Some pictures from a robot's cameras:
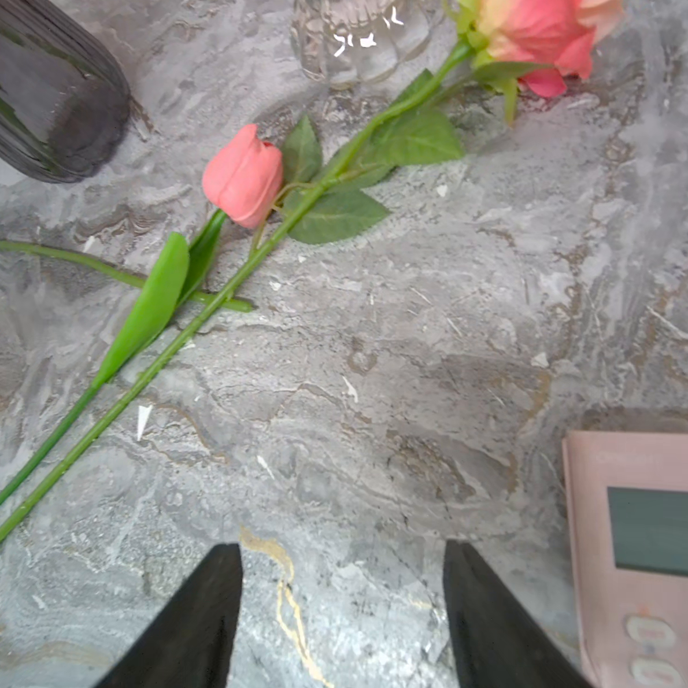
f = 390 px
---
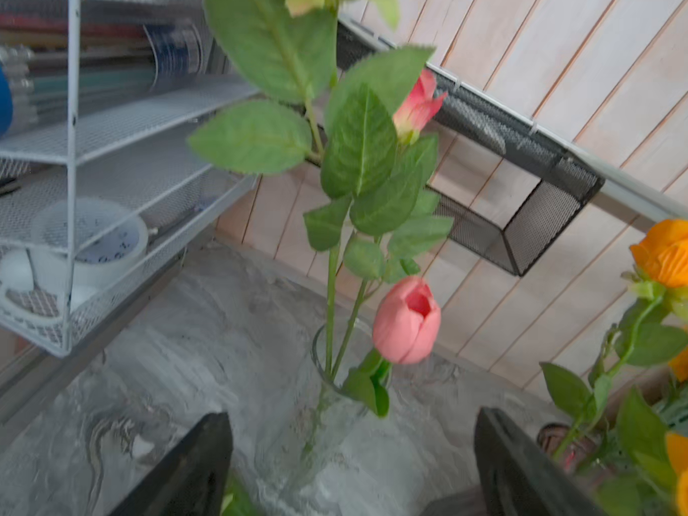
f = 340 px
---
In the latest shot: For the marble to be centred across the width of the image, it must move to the right.
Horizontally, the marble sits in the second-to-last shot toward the right.
